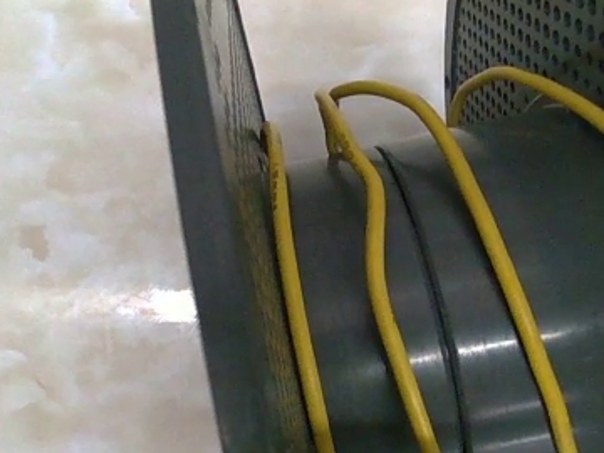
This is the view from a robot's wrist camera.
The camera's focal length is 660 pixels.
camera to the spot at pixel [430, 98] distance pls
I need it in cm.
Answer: 24.3 cm
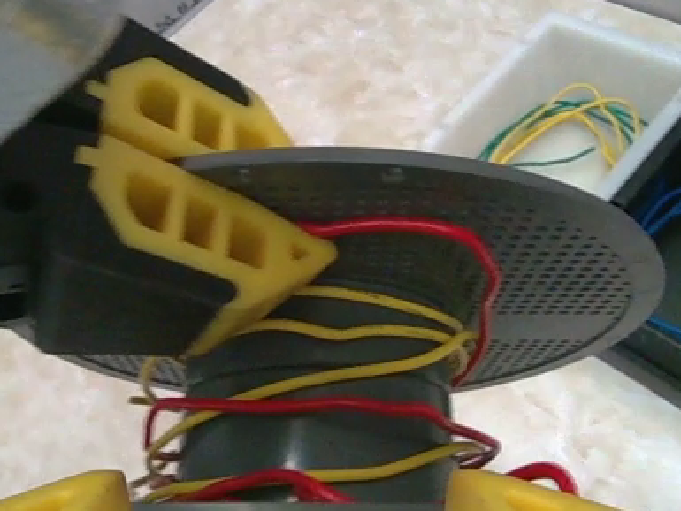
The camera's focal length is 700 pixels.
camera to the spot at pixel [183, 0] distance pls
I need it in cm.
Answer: 82.1 cm
